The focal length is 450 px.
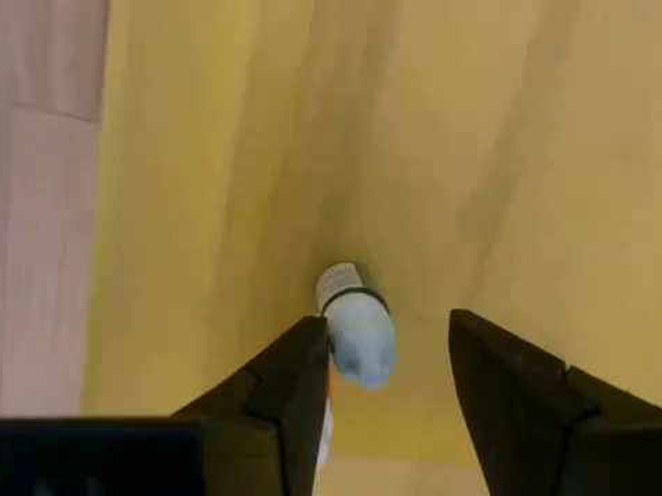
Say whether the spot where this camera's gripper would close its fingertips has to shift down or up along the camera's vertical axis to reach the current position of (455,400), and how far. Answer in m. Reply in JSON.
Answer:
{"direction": "down", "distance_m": 0.033}

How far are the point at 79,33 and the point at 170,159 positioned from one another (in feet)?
0.117

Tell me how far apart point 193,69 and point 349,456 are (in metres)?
0.131

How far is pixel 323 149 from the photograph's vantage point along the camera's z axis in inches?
4.82

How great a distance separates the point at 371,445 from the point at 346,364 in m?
0.064

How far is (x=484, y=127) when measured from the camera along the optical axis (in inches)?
4.89

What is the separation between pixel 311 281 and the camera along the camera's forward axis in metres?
0.133

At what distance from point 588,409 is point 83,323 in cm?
13.0

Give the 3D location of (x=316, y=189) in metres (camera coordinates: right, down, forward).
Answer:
(-0.004, -0.016, 0.125)

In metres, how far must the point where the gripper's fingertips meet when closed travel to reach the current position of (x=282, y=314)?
0.040

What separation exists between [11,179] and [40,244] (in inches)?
0.72

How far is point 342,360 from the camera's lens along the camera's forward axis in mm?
105

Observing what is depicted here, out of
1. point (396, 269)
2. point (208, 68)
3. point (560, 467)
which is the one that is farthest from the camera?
point (396, 269)

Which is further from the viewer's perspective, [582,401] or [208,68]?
[208,68]

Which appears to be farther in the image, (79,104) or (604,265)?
(604,265)

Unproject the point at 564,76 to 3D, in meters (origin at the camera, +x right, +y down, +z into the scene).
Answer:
(0.065, -0.048, 0.122)

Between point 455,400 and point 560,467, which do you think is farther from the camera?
point 455,400

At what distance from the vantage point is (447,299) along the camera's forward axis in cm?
13.9

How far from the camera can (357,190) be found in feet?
0.415

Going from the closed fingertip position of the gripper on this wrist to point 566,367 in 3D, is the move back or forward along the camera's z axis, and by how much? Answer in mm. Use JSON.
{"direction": "back", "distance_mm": 36}

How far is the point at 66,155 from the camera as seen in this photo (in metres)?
0.118

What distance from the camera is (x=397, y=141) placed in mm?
123

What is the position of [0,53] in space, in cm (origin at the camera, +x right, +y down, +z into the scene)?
(-8.0, -4.7, 11.0)

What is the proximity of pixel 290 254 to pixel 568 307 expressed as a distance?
0.093m

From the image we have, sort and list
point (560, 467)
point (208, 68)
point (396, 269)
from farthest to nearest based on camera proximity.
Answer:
point (396, 269)
point (208, 68)
point (560, 467)

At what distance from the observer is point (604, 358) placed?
150 mm

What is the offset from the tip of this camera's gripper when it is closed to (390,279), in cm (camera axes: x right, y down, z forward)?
(0.4, -1.0, 2.7)
